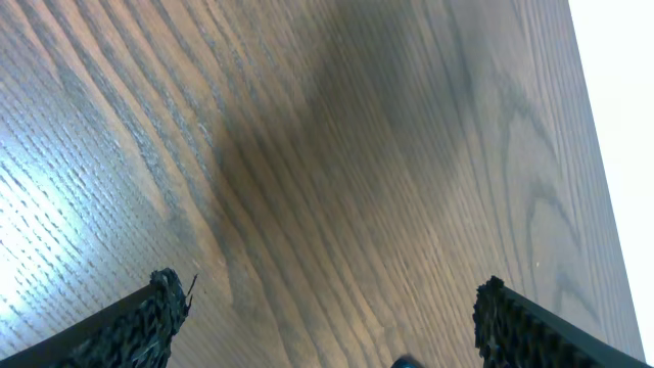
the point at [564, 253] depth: 32.4cm
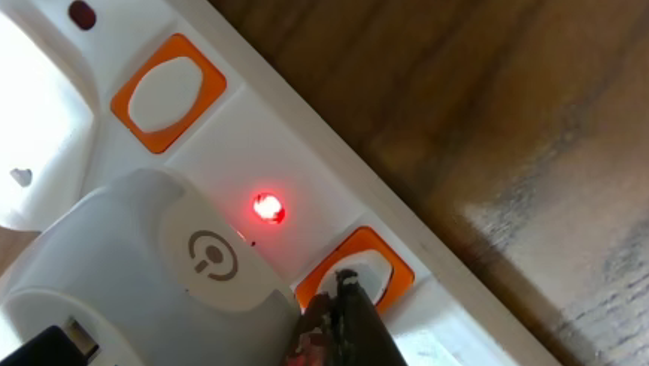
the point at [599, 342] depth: 11.3cm
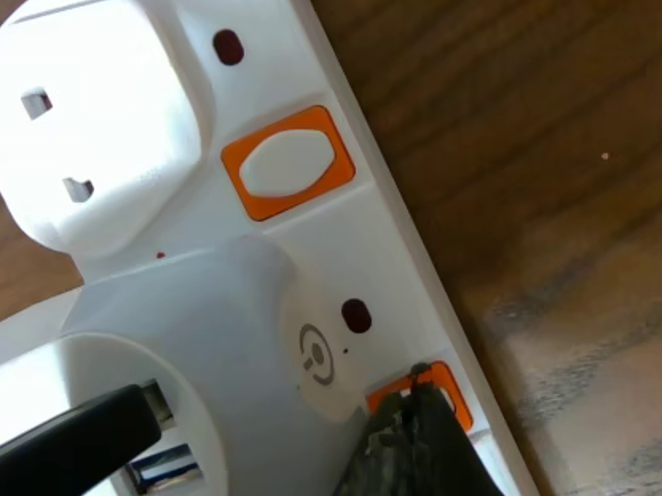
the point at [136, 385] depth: 6.9cm
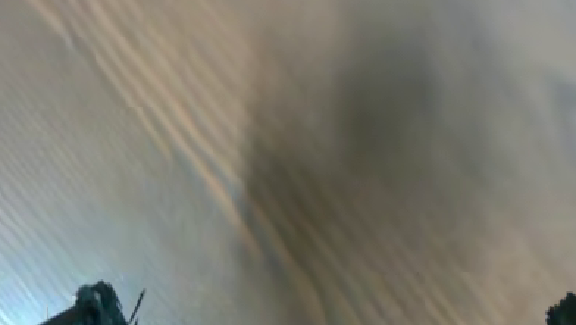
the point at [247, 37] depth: 29.0cm
